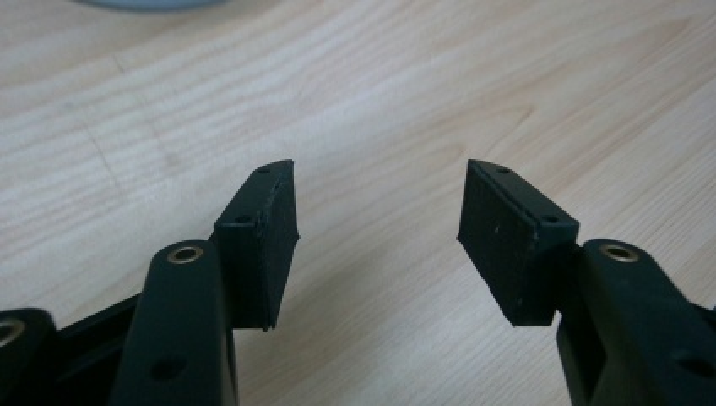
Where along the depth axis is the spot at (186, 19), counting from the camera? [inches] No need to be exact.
Depth: 7 inches.

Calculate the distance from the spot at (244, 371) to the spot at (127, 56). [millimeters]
I get 144 millimeters.

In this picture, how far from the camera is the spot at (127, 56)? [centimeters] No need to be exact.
16 centimeters.

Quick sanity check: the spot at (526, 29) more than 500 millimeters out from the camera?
No

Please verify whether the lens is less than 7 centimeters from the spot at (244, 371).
No

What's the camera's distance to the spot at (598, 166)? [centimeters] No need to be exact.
About 19 centimeters.

